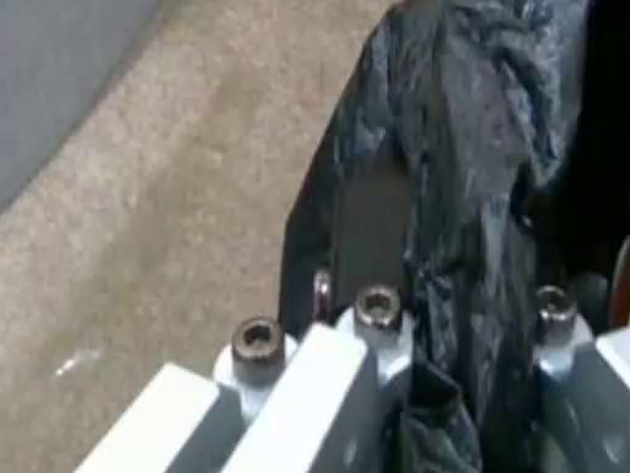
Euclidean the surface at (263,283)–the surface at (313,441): 44.2 cm.
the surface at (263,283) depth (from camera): 51.6 cm.
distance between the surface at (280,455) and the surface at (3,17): 43.3 cm.
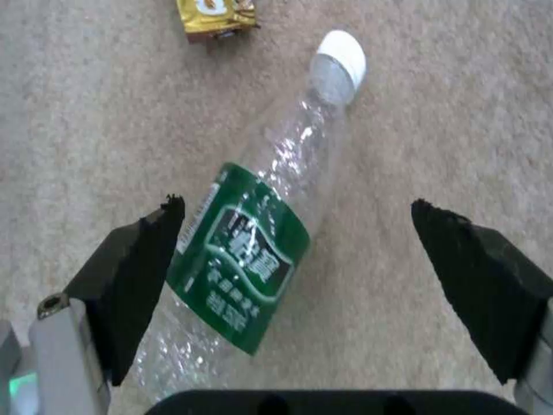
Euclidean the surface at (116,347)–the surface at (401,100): 20.1 cm.
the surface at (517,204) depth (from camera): 18.9 cm.
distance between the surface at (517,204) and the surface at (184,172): 23.1 cm.
